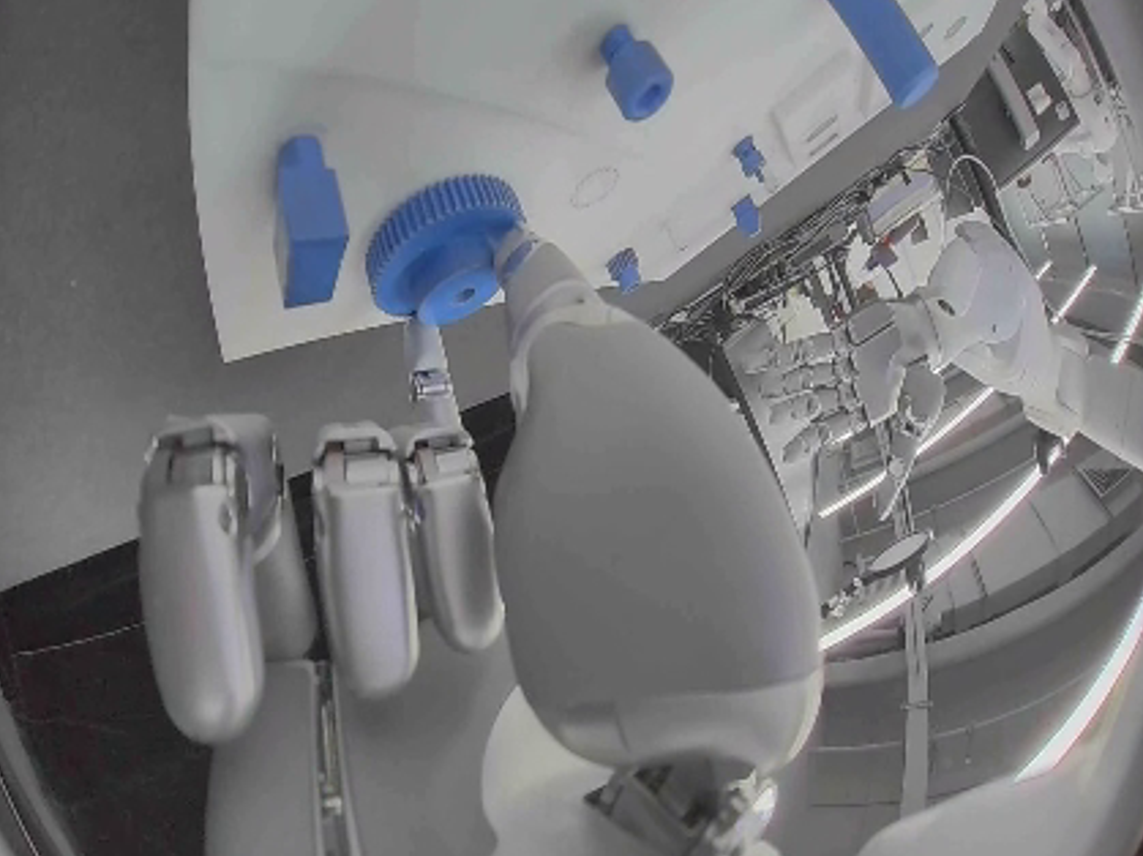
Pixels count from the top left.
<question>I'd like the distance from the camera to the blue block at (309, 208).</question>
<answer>About 66 millimeters.</answer>
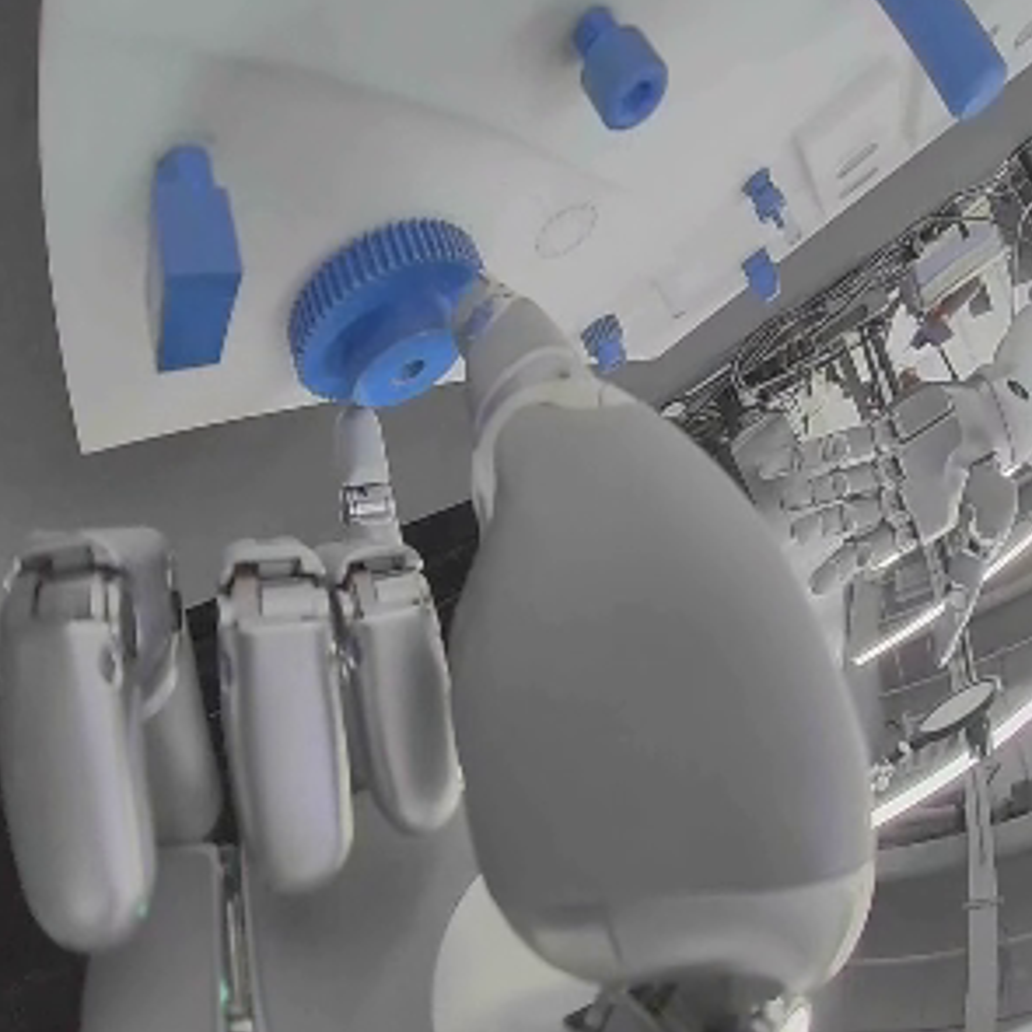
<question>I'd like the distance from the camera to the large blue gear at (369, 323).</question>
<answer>About 120 millimeters.</answer>
